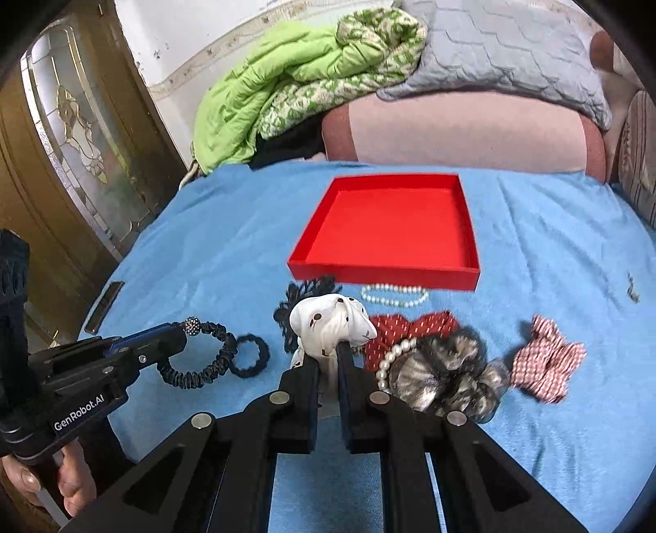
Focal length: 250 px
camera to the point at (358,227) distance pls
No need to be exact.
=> 38 cm.
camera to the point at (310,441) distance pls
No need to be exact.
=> 7 cm.
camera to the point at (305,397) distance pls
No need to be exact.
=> 8 cm.
